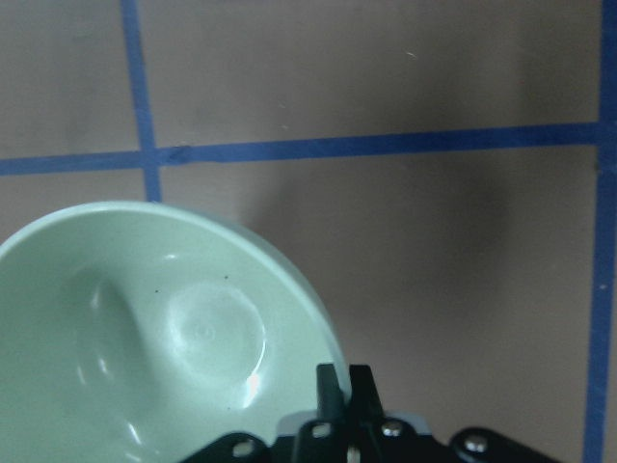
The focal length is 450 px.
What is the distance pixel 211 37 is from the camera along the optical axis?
234 millimetres

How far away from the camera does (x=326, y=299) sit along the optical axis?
0.811 feet

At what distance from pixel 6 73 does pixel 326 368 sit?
256 mm

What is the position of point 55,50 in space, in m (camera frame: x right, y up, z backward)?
(-0.145, 0.104, -0.254)

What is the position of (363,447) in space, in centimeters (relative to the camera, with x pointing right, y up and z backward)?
(1.4, -5.5, -11.6)

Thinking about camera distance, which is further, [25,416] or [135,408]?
[135,408]

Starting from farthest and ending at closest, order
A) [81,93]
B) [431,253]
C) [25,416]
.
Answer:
1. [81,93]
2. [431,253]
3. [25,416]

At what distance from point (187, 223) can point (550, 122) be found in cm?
17.1

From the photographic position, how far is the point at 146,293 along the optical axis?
0.202 meters

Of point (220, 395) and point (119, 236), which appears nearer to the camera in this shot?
point (119, 236)

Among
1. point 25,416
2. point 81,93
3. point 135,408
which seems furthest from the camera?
point 81,93

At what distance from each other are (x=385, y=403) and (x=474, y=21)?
0.202m

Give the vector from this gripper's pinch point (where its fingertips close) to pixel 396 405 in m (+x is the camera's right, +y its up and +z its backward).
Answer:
(0.036, -0.038, -0.089)

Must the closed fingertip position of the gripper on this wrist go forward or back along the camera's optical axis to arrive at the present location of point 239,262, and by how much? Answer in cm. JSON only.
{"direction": "forward", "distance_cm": 2.7}

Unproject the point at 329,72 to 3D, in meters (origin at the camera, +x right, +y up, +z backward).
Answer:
(0.010, 0.081, -0.226)

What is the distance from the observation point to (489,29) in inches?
8.18

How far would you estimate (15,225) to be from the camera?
280 millimetres

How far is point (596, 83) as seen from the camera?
0.666 feet

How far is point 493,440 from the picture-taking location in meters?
0.105

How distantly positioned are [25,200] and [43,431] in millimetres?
159

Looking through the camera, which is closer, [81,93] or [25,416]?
[25,416]

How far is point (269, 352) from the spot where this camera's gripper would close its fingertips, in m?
0.053

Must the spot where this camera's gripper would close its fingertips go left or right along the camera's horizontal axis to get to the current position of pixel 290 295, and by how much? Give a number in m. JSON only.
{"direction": "left", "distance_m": 0.020}

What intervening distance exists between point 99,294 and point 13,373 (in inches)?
1.66

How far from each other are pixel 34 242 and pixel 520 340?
0.725 feet

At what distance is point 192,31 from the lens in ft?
0.774

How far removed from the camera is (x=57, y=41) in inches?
9.94
